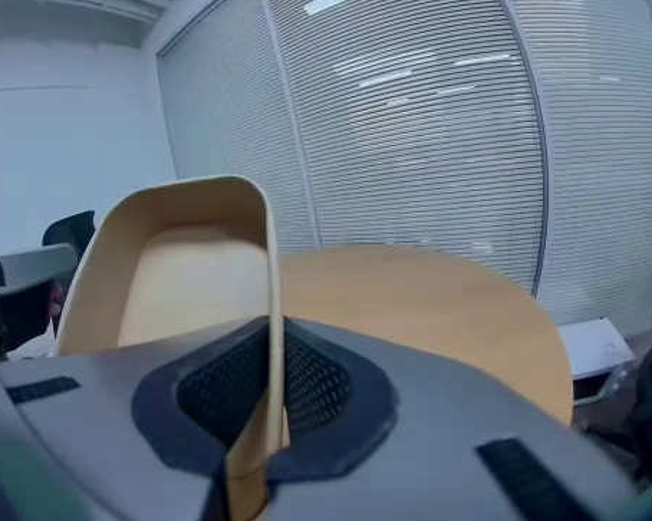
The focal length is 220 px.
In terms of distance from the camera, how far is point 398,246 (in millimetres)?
899

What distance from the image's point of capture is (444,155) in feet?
2.64

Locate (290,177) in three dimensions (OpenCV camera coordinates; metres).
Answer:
(-0.176, -0.434, 1.066)

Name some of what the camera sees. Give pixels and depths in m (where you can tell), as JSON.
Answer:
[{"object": "container", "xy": [185, 267]}, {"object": "table", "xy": [422, 297], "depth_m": 0.563}]

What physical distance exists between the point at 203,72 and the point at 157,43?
2.471 ft

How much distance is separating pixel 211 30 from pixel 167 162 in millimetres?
1036

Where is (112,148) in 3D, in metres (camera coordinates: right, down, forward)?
(-1.493, -0.740, 0.932)

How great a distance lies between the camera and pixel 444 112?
0.73 meters

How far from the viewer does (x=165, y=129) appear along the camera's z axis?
46.88 inches

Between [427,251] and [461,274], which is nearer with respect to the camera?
[461,274]

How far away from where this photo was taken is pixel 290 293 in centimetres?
67.5

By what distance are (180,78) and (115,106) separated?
0.58 meters

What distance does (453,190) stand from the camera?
0.85 m

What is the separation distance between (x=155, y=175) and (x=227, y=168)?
659 millimetres

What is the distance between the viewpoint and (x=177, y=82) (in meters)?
0.99

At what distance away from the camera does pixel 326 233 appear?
3.730 ft

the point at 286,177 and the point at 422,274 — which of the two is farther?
the point at 286,177
